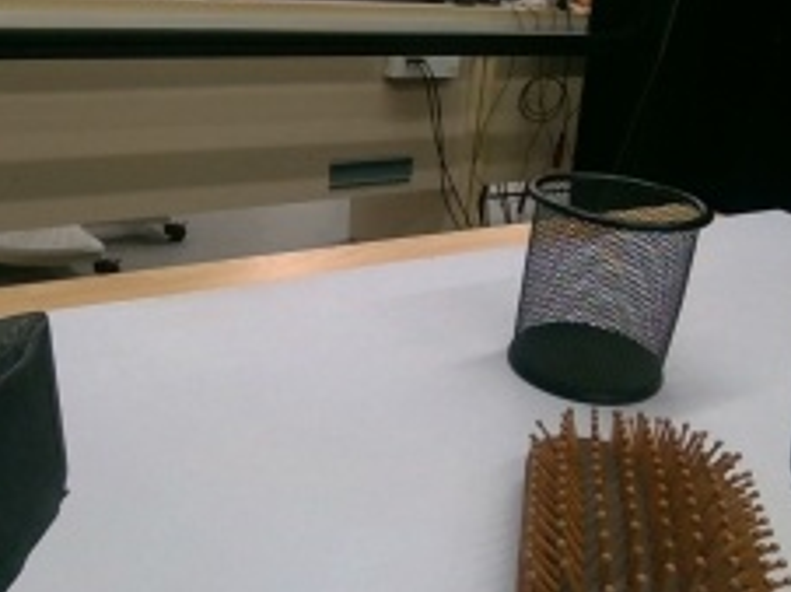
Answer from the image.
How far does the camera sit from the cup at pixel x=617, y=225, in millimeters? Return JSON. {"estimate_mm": 348}
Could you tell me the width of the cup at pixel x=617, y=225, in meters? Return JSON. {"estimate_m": 0.076}
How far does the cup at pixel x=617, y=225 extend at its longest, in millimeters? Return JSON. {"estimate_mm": 118}
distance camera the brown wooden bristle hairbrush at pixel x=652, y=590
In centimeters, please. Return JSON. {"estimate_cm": 23.5}
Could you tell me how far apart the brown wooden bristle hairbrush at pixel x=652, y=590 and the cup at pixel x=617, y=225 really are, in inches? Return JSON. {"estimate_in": 6.7}
